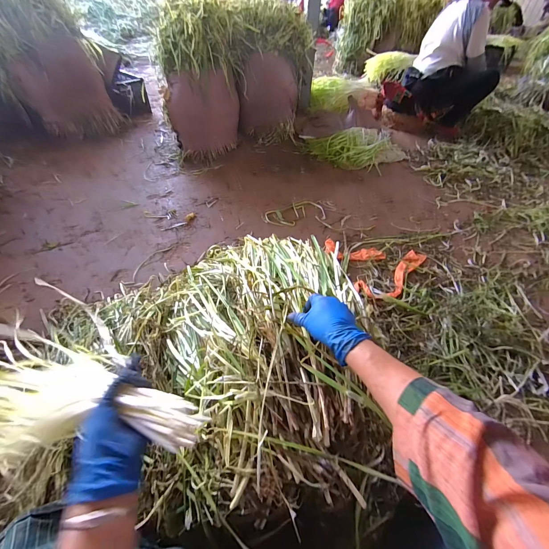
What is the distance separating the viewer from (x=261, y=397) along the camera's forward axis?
464 mm

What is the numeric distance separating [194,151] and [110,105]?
2.585ft

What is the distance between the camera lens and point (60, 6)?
5.229 feet

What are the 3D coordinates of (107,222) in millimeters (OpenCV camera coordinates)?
(-783, -246, 1325)

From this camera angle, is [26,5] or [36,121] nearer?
[26,5]

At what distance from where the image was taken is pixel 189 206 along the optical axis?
143.3 centimetres

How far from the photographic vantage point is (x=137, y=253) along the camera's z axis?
1.191m

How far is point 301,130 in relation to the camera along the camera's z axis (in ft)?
6.891

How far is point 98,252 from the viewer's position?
119.1 cm

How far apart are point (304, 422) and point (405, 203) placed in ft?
4.572

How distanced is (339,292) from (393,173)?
1.465 metres

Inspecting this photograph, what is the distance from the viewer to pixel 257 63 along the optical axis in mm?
1634

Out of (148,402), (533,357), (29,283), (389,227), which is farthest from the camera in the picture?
(389,227)

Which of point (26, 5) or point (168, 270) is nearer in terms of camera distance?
point (168, 270)

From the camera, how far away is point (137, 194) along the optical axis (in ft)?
4.887

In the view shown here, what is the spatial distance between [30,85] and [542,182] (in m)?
3.113

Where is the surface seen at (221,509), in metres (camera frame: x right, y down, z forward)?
(-0.082, 0.361, 0.434)

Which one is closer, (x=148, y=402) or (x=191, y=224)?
(x=148, y=402)

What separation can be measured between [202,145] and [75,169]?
739mm

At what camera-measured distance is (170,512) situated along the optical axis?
0.463 metres

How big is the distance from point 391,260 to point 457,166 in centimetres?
107.3

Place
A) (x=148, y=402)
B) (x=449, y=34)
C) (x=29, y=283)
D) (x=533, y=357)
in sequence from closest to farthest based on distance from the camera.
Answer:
(x=148, y=402) → (x=533, y=357) → (x=29, y=283) → (x=449, y=34)

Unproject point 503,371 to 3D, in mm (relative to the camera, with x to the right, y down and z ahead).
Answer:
(716, 304, 882)
